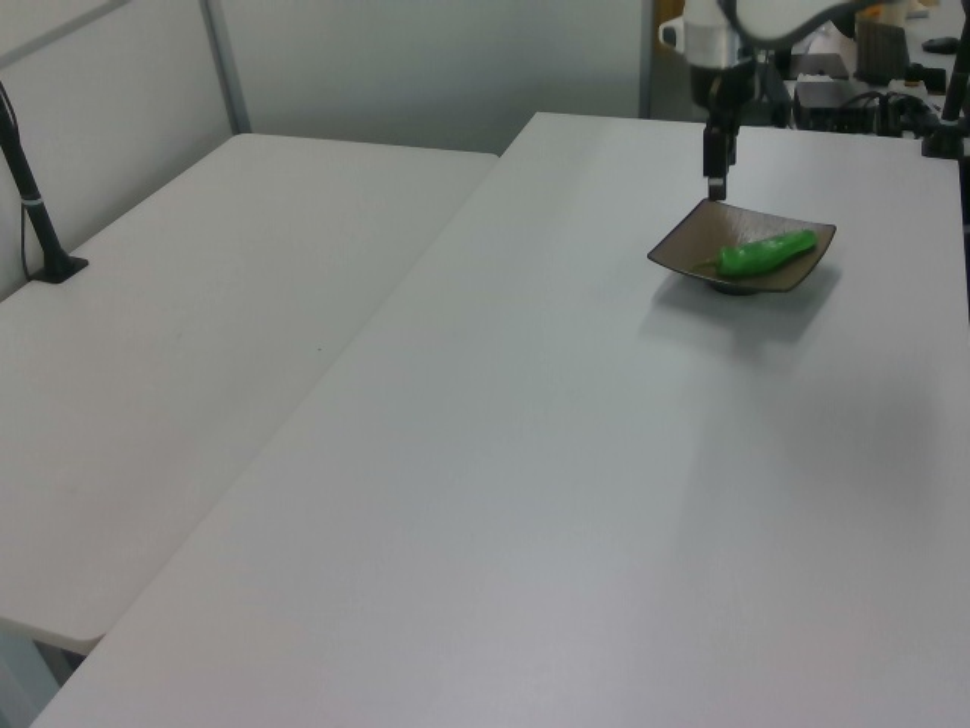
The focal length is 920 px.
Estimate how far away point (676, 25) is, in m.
1.09
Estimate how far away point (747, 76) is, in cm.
108.2
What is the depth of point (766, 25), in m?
0.92
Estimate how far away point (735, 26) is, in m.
0.94
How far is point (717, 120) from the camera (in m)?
1.11
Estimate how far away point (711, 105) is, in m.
1.10
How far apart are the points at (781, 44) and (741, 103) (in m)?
0.16
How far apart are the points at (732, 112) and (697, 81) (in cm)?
7.6
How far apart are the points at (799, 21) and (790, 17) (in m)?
0.01
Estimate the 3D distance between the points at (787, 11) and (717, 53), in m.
0.15
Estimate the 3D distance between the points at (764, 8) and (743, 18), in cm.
2.5
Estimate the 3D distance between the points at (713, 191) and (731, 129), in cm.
7.7
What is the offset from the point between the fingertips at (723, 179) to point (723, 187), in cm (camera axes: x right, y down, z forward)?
-1.2, 1.9, -4.8
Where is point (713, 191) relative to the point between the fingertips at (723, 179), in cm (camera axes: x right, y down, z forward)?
-2.5, 2.5, -4.7
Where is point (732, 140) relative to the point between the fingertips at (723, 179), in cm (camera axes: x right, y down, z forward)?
-0.8, -3.3, -7.5
